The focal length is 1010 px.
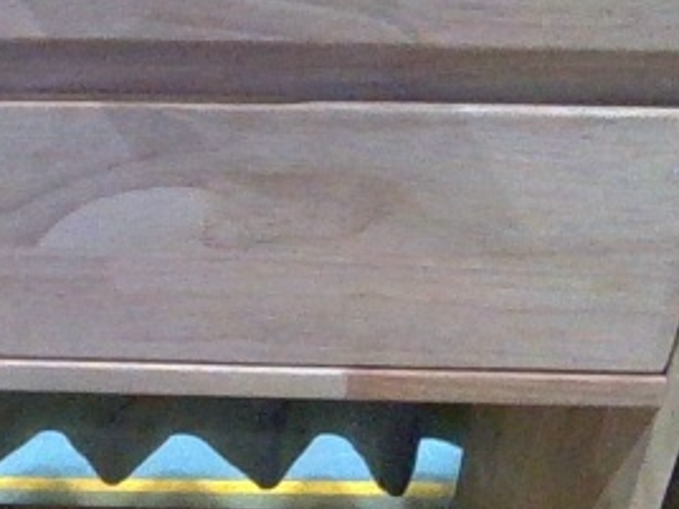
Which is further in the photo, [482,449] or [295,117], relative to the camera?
[482,449]

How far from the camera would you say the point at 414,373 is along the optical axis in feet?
1.66

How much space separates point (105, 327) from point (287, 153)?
4.85 inches

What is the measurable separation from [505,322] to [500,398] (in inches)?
1.67

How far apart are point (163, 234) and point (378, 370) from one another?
0.13m

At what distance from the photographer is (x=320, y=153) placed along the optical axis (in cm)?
44.7

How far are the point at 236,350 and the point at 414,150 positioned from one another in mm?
128

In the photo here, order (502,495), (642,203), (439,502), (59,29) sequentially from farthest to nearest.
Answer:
(439,502) > (502,495) > (642,203) > (59,29)

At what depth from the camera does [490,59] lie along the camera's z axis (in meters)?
0.44

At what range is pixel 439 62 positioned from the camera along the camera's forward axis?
436mm

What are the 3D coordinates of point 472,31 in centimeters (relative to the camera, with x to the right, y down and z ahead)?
(5.1, -8.9, 42.8)

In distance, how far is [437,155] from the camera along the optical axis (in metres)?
0.45

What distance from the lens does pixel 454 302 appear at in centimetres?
48.8

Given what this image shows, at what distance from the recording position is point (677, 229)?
48.2 centimetres

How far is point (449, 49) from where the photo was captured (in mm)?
432

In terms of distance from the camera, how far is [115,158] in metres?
0.44

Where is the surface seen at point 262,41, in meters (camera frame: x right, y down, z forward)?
(-0.033, -0.087, 0.421)

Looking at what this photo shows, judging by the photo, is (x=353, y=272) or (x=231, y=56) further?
(x=353, y=272)

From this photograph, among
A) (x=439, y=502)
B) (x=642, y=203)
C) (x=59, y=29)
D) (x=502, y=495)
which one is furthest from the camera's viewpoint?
(x=439, y=502)

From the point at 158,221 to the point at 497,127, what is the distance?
152 millimetres

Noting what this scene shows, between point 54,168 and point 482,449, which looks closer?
point 54,168

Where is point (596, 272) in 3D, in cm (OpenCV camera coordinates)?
(11.5, 0.9, 48.8)

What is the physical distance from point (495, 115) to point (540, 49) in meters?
0.03
